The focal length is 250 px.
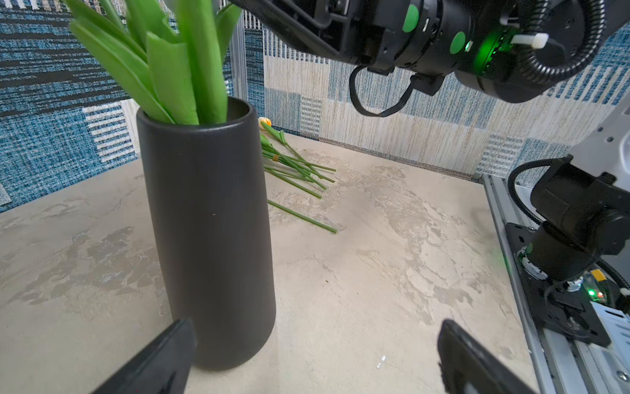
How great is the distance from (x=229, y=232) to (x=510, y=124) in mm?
657

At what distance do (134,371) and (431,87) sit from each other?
0.27 metres

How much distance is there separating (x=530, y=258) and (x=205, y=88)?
1.460 ft

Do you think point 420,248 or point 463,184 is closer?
point 420,248

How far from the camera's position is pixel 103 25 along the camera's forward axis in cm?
11.5

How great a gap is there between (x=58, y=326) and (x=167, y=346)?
0.955ft

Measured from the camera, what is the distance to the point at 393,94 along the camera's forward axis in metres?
0.64

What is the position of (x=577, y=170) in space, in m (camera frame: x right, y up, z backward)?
(0.300, 0.029, -0.290)

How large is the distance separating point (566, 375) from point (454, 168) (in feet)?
1.53

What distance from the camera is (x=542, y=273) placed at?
35.0cm

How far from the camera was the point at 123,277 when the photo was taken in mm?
309

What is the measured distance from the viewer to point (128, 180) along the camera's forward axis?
475 millimetres

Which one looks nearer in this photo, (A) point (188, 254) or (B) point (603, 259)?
(A) point (188, 254)

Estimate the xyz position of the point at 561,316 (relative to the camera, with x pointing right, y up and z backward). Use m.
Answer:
(0.298, -0.134, -0.313)

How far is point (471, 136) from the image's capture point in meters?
0.61

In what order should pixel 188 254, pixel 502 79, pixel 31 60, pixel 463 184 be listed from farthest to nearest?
pixel 463 184 → pixel 31 60 → pixel 502 79 → pixel 188 254

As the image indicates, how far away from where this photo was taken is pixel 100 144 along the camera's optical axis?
0.51 meters

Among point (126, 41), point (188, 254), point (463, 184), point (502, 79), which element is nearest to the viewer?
point (126, 41)

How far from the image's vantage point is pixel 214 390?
226 mm

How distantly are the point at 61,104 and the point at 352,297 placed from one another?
57.6 centimetres

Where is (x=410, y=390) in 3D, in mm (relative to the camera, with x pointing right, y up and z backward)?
(88, -166, -240)

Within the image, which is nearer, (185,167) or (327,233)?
(185,167)

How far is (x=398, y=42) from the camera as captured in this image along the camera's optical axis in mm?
175
